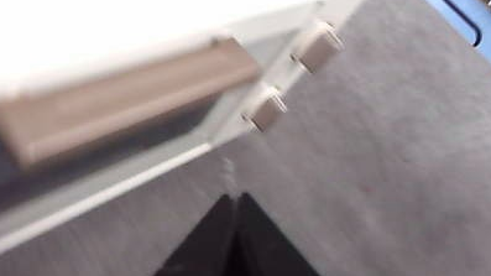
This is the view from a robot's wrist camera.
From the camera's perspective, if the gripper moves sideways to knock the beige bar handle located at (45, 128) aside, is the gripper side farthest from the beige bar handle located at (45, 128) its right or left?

Right

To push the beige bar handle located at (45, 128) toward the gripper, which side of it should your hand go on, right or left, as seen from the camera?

Left

